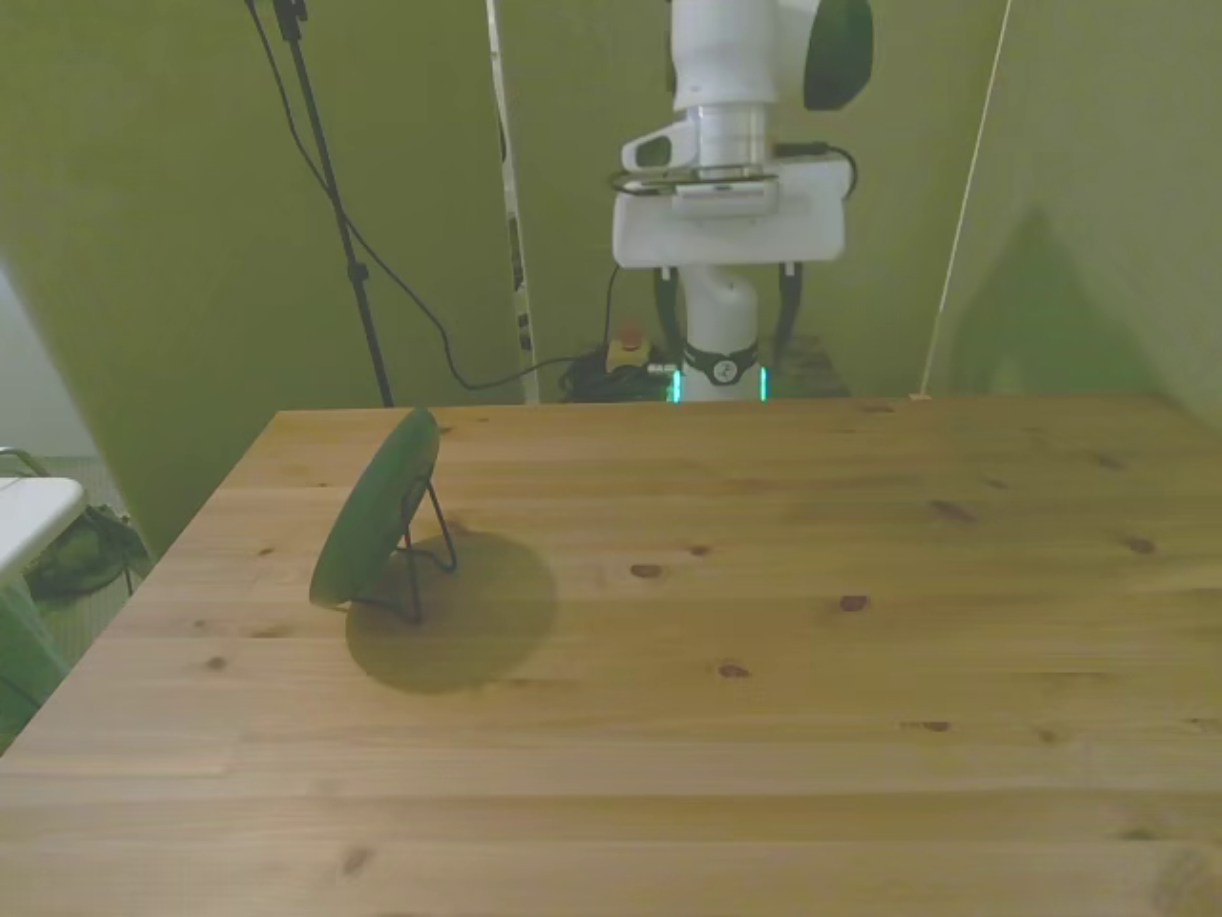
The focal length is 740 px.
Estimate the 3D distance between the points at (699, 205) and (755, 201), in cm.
4.6
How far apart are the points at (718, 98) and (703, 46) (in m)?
0.039
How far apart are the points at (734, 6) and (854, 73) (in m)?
0.143
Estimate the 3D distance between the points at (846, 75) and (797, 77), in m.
0.041
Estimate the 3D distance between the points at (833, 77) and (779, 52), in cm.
5.0
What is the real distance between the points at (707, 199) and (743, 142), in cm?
5.6
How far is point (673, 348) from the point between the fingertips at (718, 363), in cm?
4.5
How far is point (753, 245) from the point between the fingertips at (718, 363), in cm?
11.0
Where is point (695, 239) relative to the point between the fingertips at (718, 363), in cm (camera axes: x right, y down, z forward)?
-2.7, -9.9, -4.8
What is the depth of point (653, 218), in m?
0.633
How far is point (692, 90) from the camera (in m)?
0.578
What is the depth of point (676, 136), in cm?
59.1
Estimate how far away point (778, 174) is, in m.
0.602
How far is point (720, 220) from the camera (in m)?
0.623
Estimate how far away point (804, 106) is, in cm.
66.8
